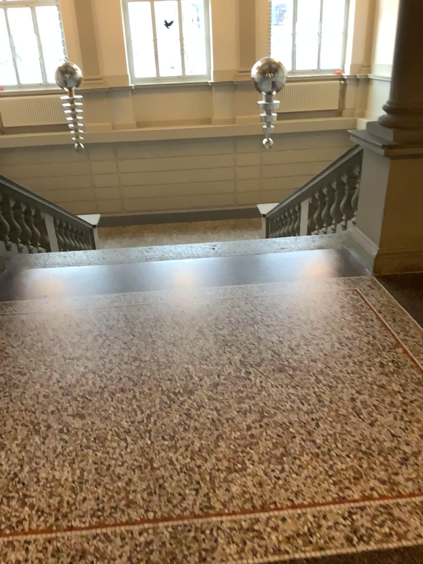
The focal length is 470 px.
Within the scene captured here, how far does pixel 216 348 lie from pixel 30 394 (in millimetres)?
976

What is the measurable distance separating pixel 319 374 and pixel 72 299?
1.74 m

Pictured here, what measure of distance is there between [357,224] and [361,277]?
935mm

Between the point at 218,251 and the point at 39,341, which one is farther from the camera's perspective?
the point at 218,251

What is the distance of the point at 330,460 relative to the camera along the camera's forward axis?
184cm

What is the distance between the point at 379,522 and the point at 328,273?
2056mm

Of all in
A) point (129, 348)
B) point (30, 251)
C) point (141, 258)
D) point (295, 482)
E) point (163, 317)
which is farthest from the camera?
point (30, 251)

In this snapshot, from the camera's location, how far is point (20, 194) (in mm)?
4559

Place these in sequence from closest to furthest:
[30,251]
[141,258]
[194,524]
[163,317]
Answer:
[194,524]
[163,317]
[141,258]
[30,251]

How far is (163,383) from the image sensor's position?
2.32 m

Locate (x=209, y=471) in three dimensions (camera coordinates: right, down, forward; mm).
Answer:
(-5, 759, 1817)

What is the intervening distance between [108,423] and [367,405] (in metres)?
1.17

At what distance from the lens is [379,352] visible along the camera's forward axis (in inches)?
98.1

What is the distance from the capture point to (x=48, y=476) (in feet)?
5.99

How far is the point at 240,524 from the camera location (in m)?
1.61

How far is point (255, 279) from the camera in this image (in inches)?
133

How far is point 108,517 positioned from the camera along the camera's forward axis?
65.0 inches

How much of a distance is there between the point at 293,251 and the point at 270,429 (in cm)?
207

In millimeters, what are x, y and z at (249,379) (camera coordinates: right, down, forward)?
(192, 515, 2336)

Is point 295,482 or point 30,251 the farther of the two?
point 30,251

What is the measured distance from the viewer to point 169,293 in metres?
3.23

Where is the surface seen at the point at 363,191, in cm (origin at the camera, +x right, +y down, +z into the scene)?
(131, -72, 401)

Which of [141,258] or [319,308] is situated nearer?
[319,308]
